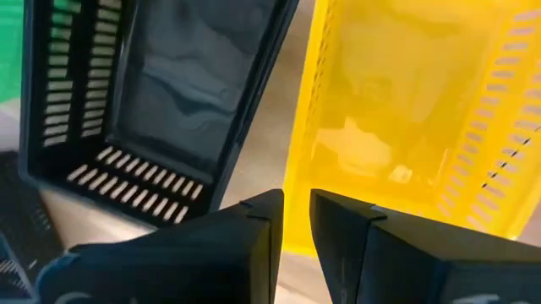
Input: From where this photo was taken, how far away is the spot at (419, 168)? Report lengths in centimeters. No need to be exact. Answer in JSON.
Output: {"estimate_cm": 20}
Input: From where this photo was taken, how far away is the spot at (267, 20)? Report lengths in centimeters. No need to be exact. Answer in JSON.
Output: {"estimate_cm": 18}
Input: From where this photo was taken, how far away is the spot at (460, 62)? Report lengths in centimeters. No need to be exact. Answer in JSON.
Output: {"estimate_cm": 18}
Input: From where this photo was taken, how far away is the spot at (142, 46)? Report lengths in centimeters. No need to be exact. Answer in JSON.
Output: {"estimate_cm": 20}
